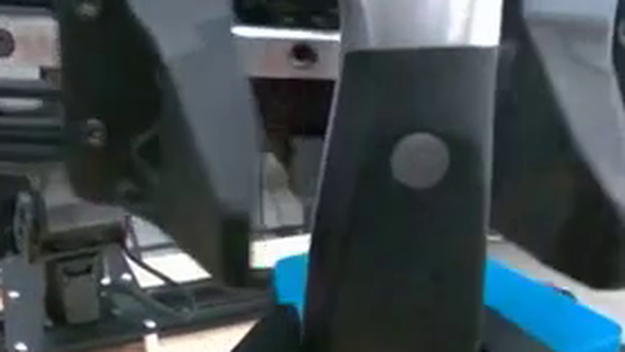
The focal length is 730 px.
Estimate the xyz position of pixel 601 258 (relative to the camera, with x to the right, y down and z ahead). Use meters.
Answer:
(0.035, 0.010, 0.087)

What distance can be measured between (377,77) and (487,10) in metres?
0.013

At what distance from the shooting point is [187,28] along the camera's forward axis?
114 mm

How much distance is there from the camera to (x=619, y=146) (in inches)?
3.70

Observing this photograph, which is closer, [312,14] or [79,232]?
[312,14]

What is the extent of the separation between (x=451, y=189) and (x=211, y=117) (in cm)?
3.3

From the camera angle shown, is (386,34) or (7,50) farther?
(7,50)

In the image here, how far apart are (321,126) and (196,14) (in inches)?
2.11

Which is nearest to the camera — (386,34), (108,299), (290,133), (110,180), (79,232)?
(386,34)

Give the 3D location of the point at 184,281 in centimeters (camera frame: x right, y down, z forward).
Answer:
(-13.2, 10.9, 74.6)

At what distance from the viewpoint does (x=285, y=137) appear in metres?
0.164

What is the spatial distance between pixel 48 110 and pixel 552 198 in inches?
4.22

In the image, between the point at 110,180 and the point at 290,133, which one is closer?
the point at 110,180

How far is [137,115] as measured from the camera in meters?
0.137

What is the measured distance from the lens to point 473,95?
0.078 metres

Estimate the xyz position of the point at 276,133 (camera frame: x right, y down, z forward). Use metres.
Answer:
(-0.008, -0.009, 0.163)

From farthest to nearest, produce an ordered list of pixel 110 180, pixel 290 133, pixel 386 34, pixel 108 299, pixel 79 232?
pixel 108 299 → pixel 79 232 → pixel 290 133 → pixel 110 180 → pixel 386 34

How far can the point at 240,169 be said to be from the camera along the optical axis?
0.284ft

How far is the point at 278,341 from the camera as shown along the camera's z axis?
0.090 m

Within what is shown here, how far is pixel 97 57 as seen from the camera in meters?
0.134

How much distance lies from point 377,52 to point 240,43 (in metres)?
0.074

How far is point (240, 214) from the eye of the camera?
81 millimetres

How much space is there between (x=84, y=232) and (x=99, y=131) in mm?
495
